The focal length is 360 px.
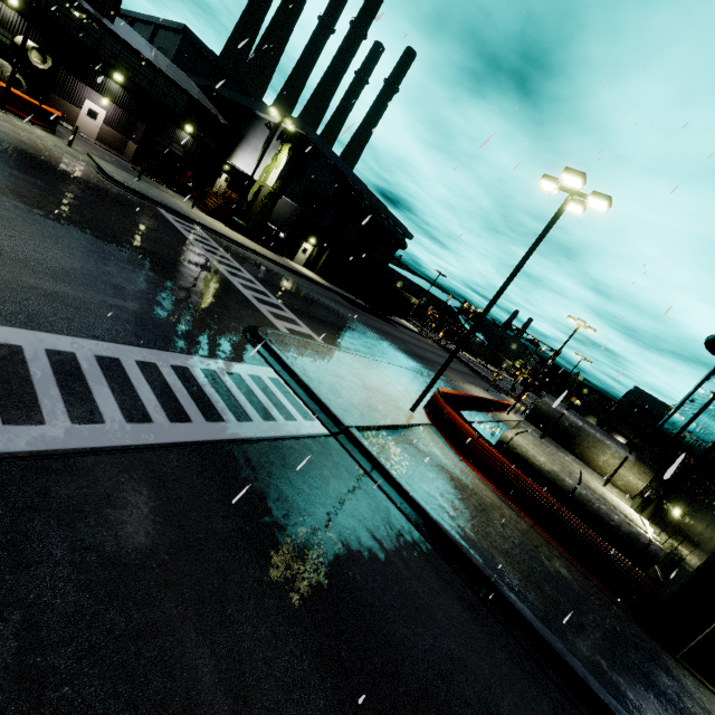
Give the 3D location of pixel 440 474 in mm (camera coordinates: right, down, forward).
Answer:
(2630, 3689, 11297)

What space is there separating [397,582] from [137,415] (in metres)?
5.09

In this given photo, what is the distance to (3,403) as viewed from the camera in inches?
181

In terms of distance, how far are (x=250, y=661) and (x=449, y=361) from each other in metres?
11.6

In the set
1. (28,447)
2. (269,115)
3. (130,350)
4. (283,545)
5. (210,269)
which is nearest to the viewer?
(28,447)

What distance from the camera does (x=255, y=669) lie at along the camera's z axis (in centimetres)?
367

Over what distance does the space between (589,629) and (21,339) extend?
43.5ft

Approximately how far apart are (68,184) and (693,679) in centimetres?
2614

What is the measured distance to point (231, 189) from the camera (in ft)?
137

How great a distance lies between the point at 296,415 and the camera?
29.6 feet

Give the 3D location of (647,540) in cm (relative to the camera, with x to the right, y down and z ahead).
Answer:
(901, 568, 1111)

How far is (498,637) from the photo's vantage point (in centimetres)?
626

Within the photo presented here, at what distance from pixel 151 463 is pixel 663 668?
1239 cm

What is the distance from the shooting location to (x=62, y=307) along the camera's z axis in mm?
7141

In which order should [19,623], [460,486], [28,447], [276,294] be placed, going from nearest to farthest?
[19,623] < [28,447] < [460,486] < [276,294]

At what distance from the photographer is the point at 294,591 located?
4.70 metres

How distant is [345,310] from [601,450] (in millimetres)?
21157

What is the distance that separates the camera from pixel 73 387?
18.1 feet

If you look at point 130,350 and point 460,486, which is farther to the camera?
point 460,486

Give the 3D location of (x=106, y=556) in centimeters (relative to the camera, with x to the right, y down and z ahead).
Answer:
(-264, 210, 377)

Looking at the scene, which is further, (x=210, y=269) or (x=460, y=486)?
(x=210, y=269)

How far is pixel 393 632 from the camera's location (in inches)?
199

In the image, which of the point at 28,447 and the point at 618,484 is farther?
the point at 618,484
